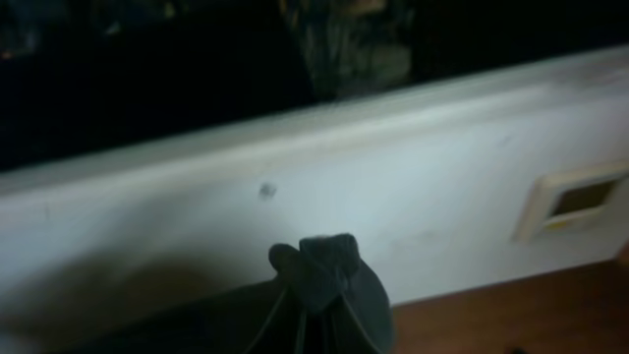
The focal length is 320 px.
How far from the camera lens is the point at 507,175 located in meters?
0.402

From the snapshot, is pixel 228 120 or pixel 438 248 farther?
pixel 438 248

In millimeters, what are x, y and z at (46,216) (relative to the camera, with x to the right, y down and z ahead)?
(-291, 45, 346)

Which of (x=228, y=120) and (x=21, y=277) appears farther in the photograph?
(x=21, y=277)

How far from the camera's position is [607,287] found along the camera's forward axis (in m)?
0.541

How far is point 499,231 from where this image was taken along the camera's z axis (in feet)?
1.563

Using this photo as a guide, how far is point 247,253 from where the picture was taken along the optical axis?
0.427 meters

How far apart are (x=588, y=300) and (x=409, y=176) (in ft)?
1.414

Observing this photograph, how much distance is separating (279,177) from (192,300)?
0.266 metres

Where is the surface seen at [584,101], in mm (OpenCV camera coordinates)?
(303, -82, 351)

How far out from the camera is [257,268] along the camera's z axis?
451mm

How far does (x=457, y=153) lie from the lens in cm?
36.8

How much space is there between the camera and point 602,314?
0.511m

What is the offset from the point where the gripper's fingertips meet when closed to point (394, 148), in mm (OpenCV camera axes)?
(92, -64, 257)

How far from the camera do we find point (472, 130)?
0.351 m

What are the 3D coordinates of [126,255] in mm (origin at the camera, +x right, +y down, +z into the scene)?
(-234, 100, 399)

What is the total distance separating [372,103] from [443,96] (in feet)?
0.246

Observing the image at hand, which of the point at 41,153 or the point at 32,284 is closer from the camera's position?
the point at 41,153

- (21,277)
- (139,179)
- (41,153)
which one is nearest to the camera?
(139,179)

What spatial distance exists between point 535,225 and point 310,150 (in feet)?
1.190

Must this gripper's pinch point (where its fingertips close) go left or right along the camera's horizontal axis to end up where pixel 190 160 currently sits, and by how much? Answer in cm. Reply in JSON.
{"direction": "left", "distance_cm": 12.7}

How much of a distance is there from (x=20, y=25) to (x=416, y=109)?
45.6 centimetres

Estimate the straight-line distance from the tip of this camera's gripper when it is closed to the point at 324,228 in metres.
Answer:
0.324

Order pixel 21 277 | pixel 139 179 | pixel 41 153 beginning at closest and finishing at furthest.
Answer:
pixel 139 179, pixel 41 153, pixel 21 277

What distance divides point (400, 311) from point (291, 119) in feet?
1.333

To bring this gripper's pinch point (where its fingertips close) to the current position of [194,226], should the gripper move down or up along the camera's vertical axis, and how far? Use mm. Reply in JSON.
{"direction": "down", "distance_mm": 26}

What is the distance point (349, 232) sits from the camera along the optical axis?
0.428 m
